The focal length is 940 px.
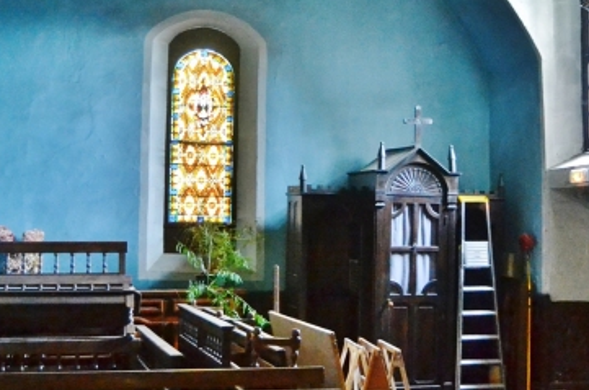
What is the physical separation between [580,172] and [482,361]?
6.54ft

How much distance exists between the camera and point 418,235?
8728mm

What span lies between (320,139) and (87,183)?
2284 millimetres

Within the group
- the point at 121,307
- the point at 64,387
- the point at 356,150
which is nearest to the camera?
the point at 64,387

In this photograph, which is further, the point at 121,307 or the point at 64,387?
the point at 121,307

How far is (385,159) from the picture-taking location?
910 cm

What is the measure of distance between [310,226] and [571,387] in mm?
2866

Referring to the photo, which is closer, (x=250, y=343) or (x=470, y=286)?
(x=250, y=343)

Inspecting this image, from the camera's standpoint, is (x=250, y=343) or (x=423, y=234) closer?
(x=250, y=343)

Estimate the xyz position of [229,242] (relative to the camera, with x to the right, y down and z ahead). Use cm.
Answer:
(-61, 44, 892)

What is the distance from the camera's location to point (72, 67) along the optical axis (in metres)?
8.97

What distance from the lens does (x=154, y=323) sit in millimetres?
8703

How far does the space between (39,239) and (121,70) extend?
176 centimetres

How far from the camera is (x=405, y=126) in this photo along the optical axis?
9.51 meters

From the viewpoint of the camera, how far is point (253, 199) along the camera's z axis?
9311 millimetres

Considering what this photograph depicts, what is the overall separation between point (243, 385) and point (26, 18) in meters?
5.78

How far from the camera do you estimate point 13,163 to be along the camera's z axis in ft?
28.9

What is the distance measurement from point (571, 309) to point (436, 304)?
125cm

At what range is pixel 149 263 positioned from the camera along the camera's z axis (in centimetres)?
900

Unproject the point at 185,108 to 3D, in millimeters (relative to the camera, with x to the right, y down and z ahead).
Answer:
(-1097, -875, 9551)

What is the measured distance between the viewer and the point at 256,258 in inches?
361

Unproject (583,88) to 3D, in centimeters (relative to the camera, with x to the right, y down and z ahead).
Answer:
(272, -100, 867)

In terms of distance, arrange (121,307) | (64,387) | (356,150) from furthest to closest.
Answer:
(356,150), (121,307), (64,387)
